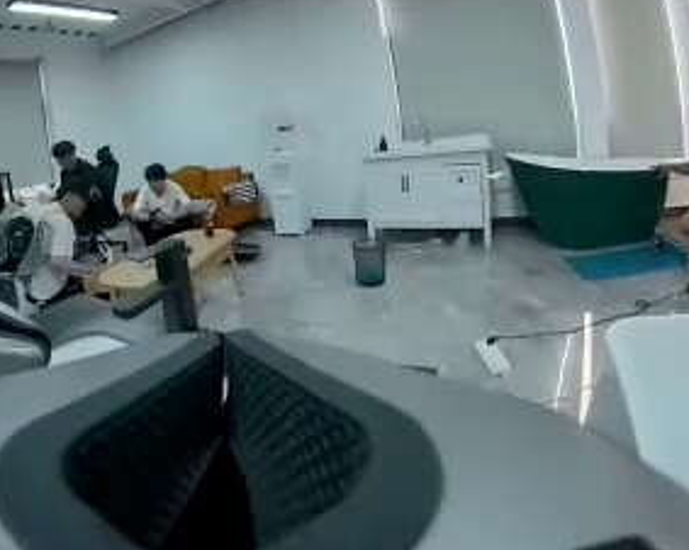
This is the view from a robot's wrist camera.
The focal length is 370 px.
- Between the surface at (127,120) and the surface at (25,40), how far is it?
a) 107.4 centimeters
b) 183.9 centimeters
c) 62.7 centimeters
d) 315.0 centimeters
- b)
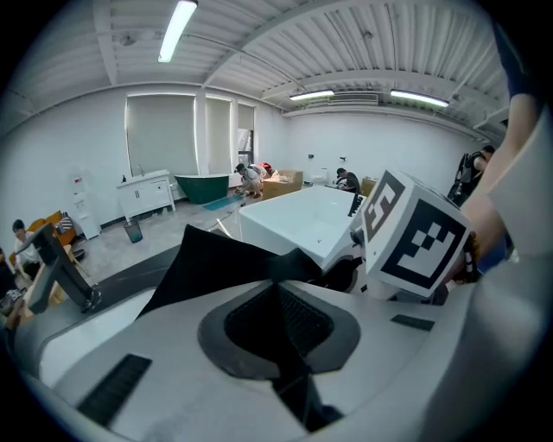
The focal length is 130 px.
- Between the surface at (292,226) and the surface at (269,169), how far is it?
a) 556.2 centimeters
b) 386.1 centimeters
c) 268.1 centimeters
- c)
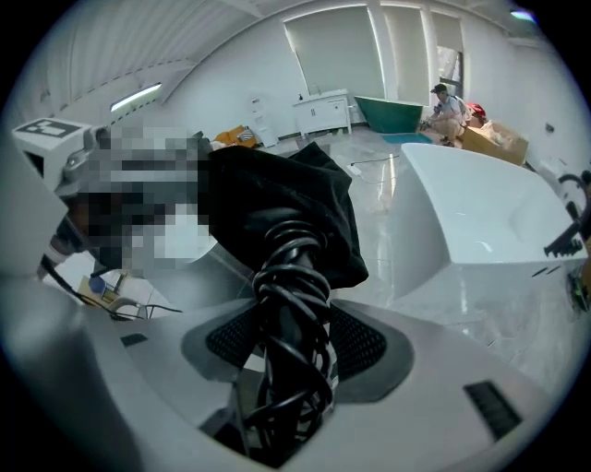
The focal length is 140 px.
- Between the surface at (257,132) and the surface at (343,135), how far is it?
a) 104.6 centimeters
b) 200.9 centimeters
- b)
